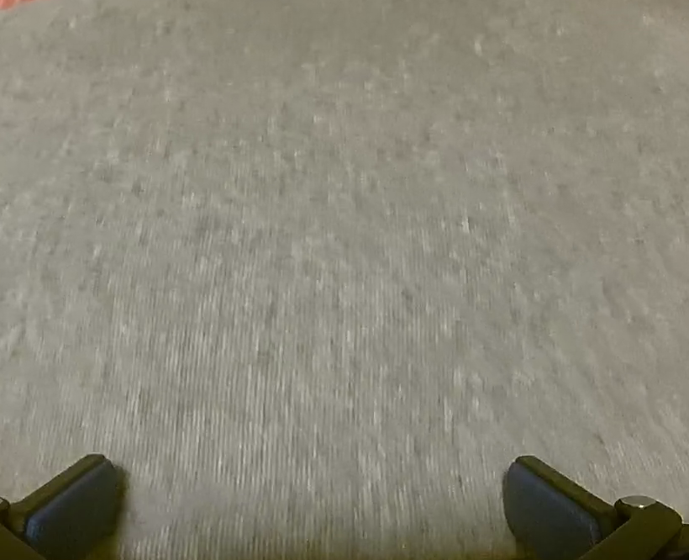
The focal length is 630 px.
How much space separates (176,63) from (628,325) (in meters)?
0.18

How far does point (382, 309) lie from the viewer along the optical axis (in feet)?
0.57

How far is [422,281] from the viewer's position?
0.587 feet

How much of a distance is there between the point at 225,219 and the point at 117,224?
35 mm

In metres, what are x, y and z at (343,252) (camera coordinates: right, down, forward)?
(0.000, -0.008, 0.183)

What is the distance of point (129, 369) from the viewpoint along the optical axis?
16.7 centimetres

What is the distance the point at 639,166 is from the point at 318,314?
11.9 centimetres

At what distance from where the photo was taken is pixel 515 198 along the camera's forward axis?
19.0 centimetres

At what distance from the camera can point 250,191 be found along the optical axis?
192 mm

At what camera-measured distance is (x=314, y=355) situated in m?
0.17

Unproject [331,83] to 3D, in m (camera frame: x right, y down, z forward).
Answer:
(-0.004, -0.068, 0.209)

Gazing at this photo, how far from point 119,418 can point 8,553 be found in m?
0.09

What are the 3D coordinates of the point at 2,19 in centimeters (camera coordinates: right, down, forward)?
(-15.0, -11.8, 23.0)

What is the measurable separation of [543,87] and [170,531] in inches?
7.27

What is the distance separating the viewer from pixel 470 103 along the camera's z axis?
20.5 cm

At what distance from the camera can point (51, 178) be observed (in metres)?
0.19

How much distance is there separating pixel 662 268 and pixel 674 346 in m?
0.03

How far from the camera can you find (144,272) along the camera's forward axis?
18.0 centimetres
